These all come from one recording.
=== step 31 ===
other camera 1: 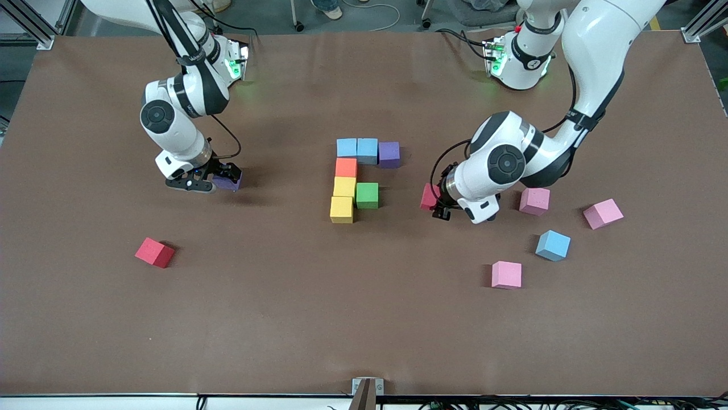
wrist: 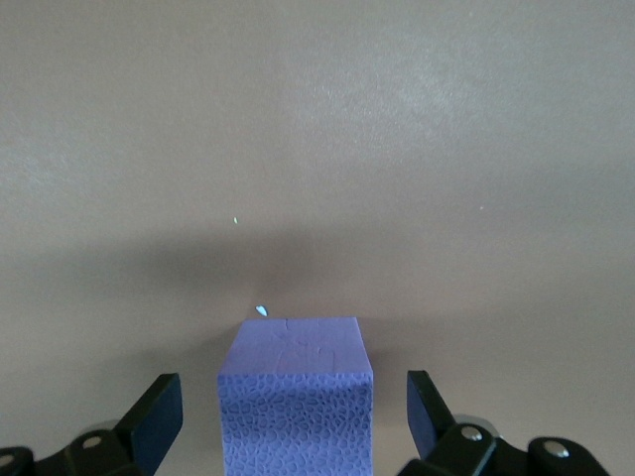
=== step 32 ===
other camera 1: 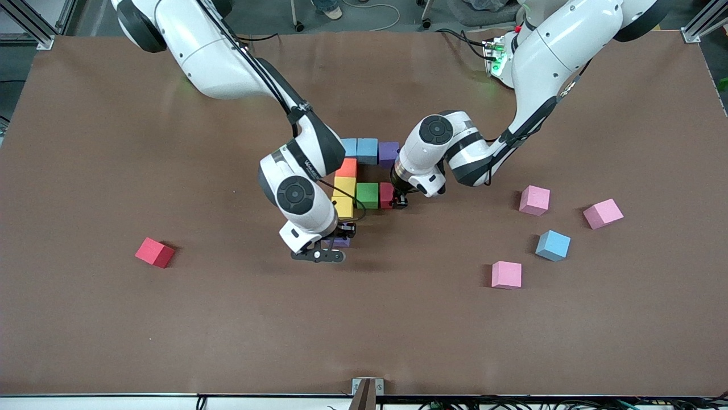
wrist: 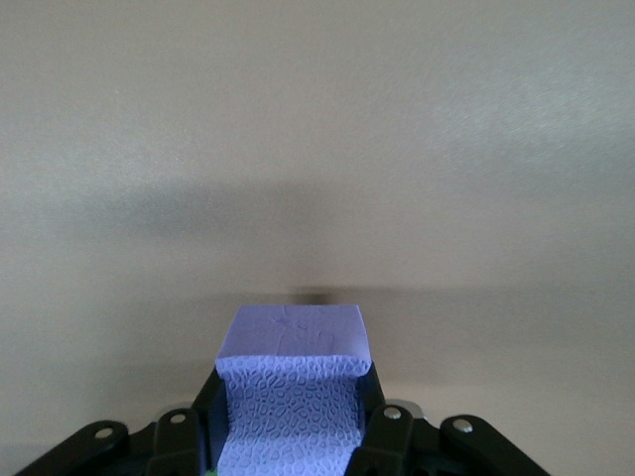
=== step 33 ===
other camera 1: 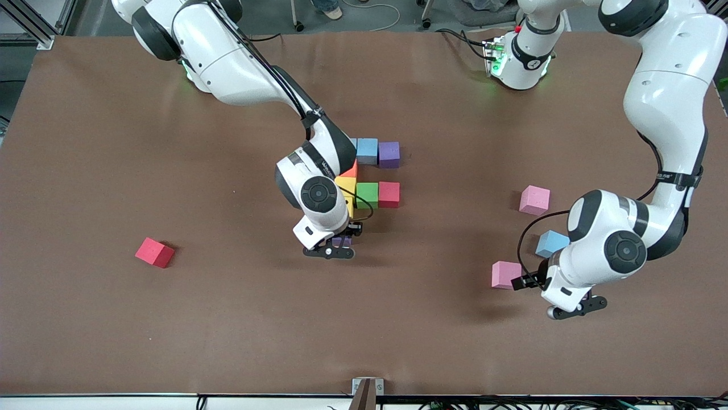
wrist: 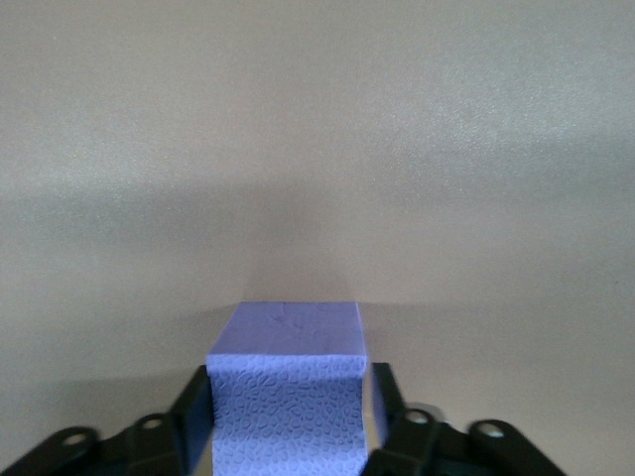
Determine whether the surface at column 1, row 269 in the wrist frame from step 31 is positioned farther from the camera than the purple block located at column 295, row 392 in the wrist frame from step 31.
yep
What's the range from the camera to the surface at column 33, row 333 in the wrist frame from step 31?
19.8cm
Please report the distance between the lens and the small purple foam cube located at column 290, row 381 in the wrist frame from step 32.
14.1cm
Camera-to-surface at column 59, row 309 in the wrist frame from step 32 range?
24.6cm
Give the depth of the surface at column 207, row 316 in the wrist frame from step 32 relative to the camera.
23.8cm
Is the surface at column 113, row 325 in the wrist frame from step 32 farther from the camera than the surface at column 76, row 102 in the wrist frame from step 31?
yep
